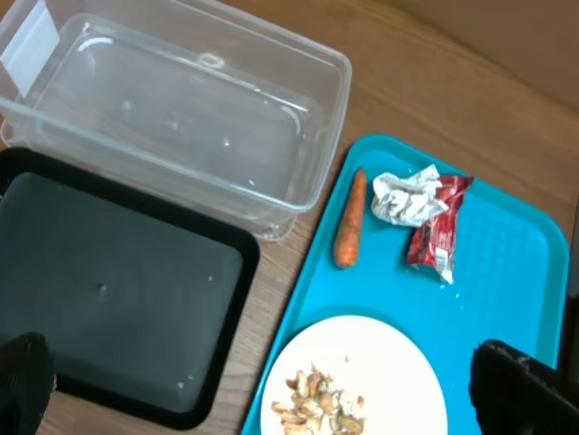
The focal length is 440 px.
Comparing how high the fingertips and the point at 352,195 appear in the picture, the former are lower.
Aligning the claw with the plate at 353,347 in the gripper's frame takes 9 centimetres right and 26 centimetres down.
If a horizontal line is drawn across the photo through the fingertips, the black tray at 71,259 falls above it.
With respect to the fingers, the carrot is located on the right.
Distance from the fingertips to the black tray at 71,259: 38 centimetres.
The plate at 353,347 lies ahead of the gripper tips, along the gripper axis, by 27 centimetres.
